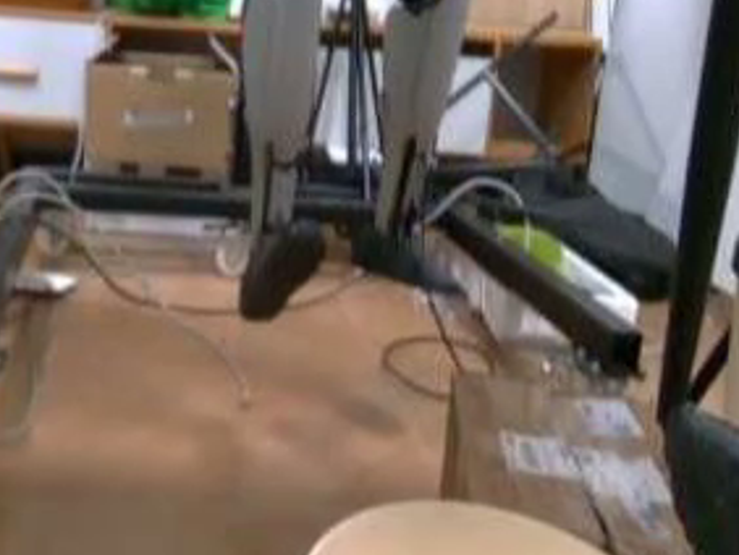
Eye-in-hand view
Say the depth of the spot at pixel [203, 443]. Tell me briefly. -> In camera coordinates, the spot at pixel [203, 443] has a depth of 124.4 cm.
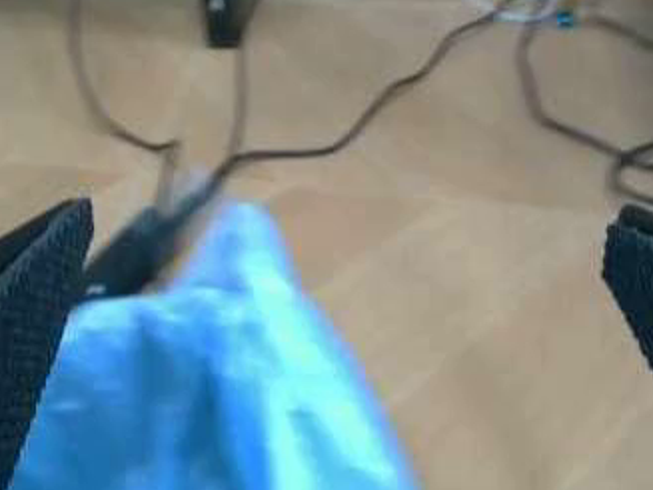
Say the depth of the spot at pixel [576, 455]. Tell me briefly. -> In camera coordinates, the spot at pixel [576, 455] has a depth of 58.1 cm.
